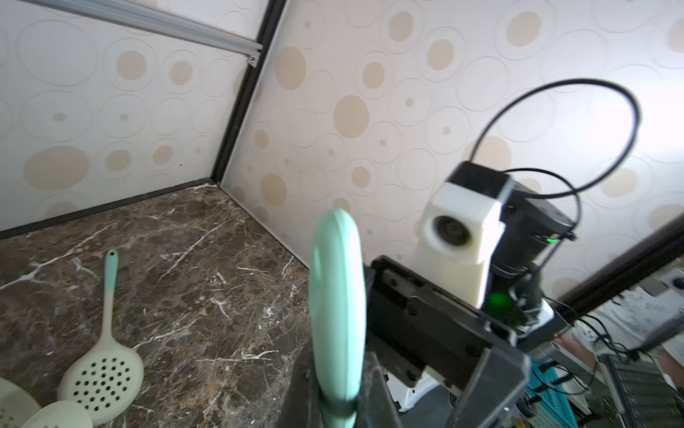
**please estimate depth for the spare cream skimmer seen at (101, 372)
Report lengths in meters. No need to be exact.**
about 0.41m

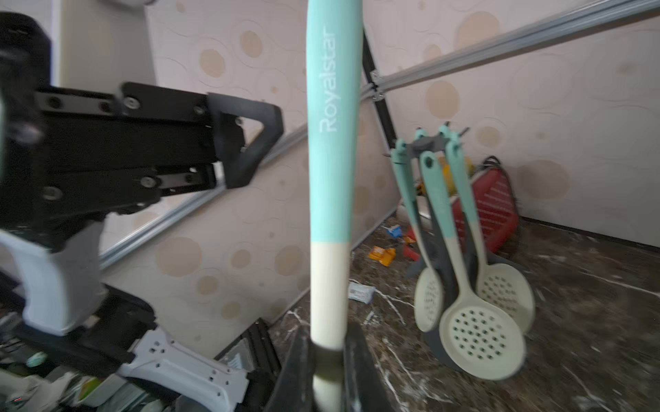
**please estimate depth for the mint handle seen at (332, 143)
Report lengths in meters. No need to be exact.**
about 0.06m

